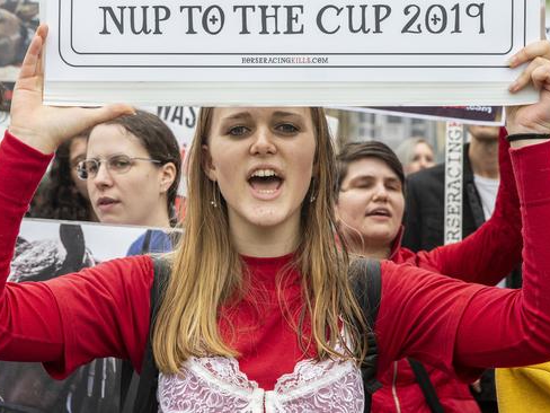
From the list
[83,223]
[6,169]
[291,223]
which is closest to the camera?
[6,169]

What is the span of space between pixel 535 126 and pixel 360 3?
0.49 metres

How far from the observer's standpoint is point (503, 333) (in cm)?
254

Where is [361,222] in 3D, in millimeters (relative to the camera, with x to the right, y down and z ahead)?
(343, 65, 4441)

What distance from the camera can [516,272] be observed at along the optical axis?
477cm

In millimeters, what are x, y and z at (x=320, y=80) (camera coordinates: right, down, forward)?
(104, -285, 2535)

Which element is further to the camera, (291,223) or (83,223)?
(83,223)

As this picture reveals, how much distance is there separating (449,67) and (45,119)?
3.01 feet

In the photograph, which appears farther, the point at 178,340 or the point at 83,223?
the point at 83,223

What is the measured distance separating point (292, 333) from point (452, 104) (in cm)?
65

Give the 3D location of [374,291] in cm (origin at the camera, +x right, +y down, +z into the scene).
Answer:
(24, 21, 270)

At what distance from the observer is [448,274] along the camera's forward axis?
3.76m

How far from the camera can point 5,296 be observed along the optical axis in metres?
2.46

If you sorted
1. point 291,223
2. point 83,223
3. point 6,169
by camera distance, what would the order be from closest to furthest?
point 6,169, point 291,223, point 83,223

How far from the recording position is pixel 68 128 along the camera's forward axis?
247cm

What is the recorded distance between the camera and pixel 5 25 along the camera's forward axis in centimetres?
503

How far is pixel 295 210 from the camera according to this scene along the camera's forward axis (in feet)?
9.33

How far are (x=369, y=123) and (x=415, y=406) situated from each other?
75.7 ft

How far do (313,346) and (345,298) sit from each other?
0.51 ft

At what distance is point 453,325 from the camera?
102 inches

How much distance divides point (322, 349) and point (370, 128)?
23998 mm

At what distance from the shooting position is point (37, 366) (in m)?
3.60
